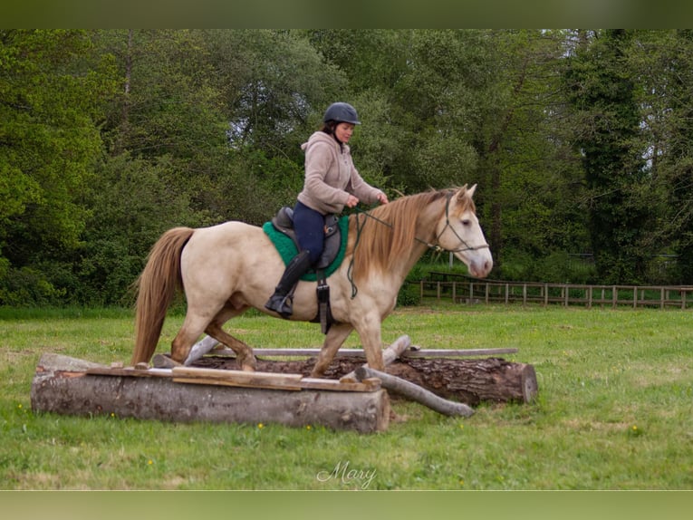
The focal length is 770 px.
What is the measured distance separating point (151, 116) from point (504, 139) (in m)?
15.4

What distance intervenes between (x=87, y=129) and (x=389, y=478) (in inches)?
673

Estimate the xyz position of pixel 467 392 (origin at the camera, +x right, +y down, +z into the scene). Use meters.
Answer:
(1.14, 1.24, 7.23)

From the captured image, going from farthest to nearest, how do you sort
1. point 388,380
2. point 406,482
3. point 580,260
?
point 580,260 → point 388,380 → point 406,482

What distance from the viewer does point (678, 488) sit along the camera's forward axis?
4.88 metres

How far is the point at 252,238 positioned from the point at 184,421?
1.72 m

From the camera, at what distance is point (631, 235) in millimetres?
28494

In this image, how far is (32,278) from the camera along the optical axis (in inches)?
817

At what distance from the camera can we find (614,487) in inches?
193

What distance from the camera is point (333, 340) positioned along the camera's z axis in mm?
7098

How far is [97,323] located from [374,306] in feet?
39.1

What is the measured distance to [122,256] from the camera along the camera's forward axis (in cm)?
2172

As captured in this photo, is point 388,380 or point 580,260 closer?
point 388,380

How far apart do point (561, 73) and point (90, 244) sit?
20654 millimetres

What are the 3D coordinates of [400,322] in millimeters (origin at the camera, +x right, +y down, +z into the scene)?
(1344, 1557, 19077)

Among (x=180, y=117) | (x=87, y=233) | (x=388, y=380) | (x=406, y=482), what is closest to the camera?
(x=406, y=482)

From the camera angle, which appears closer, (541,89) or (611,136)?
(611,136)

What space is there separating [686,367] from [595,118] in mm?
19882

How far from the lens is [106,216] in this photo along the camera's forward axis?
22489mm

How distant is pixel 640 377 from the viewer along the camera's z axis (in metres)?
9.10

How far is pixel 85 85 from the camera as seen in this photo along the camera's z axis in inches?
773

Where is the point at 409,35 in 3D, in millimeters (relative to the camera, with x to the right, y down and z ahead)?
(2869, -10142, 34905)
